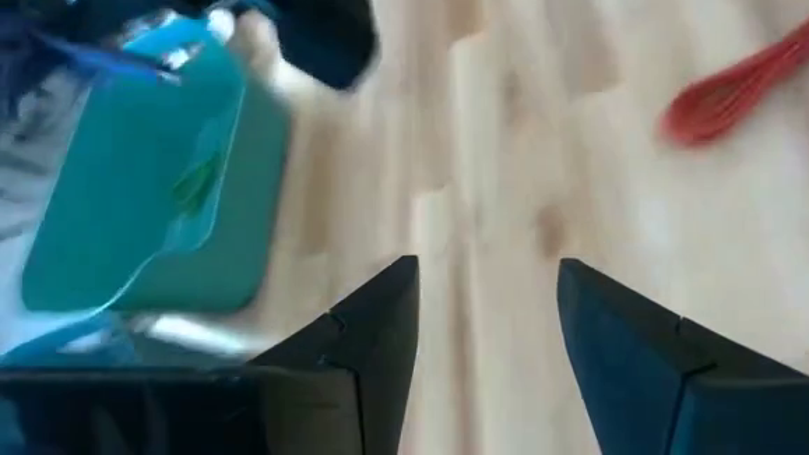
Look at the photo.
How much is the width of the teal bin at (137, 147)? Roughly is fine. Around 22 cm across.
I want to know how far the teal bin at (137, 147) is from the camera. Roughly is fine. Roughly 51 cm.
